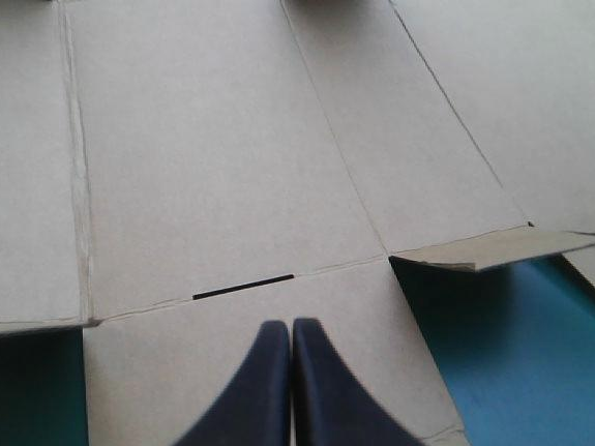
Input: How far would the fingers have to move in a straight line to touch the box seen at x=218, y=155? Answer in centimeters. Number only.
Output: 26.4
